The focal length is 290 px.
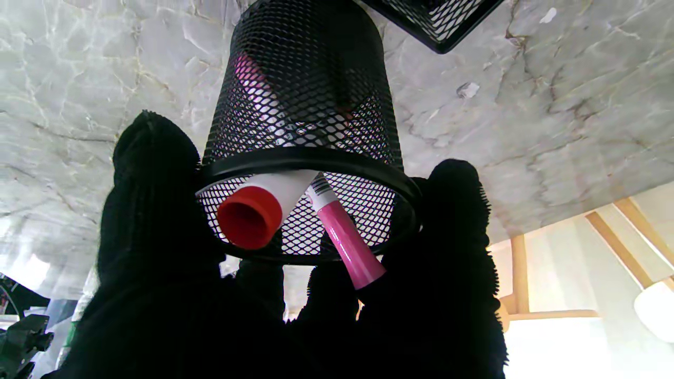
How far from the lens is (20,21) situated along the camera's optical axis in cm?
13.4

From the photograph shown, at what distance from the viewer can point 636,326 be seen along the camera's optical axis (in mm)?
257

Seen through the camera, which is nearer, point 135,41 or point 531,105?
point 135,41

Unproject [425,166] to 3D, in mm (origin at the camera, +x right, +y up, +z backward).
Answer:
(81, 23, -245)

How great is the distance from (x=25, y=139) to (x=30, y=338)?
220 millimetres

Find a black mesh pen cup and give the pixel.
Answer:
[310, 95]

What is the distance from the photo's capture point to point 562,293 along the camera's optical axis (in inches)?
12.61

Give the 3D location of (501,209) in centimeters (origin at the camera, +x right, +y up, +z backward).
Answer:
(19.1, -1.7, -31.8)

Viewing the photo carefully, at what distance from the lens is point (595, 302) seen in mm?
290

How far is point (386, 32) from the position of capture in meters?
0.143

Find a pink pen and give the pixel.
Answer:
(345,240)

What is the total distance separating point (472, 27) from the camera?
98 millimetres

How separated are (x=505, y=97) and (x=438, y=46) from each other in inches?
4.13

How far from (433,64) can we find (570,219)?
31.8cm

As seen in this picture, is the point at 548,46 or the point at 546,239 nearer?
the point at 548,46

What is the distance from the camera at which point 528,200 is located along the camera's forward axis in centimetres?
30.2

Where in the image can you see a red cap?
[250,216]

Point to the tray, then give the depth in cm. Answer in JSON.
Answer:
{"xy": [437, 20], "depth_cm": 11.1}

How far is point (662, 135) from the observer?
213 millimetres

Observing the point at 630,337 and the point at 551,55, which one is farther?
the point at 630,337

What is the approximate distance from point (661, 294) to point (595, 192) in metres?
0.103
